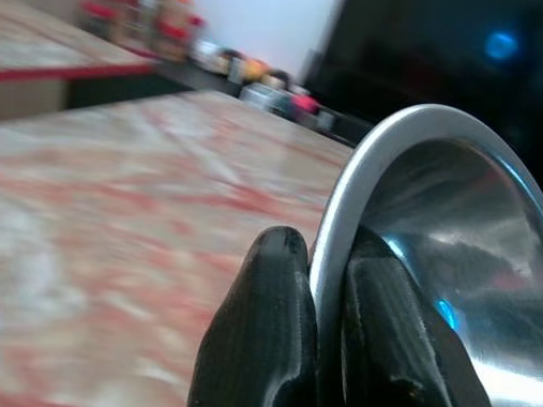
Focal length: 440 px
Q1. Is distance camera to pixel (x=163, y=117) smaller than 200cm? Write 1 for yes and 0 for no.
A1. 1

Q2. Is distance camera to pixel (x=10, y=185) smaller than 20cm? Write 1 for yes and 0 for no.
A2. 0

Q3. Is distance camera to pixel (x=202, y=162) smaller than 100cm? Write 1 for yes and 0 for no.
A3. 1

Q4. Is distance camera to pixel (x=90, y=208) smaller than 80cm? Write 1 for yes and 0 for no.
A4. 1

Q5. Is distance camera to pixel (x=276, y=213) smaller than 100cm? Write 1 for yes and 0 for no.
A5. 1

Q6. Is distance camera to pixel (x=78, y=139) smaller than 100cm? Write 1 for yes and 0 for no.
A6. 1

